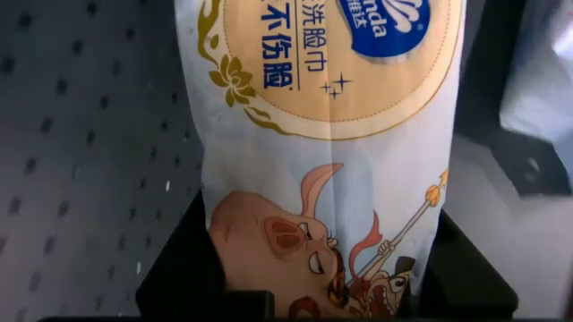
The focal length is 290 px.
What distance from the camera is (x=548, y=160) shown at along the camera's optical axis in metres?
0.213

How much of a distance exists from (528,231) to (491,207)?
26 millimetres

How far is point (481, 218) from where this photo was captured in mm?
223

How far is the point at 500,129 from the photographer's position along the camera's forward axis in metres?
0.230

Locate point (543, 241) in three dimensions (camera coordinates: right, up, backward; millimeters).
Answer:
(180, -53, -204)

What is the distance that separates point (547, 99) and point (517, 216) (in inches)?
3.53

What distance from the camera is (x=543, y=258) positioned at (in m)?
0.202

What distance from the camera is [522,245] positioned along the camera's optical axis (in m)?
0.208

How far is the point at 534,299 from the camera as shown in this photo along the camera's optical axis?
199 millimetres

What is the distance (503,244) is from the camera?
0.213m

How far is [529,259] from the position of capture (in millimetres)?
205

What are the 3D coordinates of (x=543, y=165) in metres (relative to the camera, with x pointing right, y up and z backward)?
(0.188, 0.000, -0.214)

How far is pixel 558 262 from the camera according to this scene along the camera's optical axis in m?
0.198

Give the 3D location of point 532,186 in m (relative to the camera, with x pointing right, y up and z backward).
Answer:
(0.180, -0.016, -0.213)

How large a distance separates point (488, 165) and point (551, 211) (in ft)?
0.160
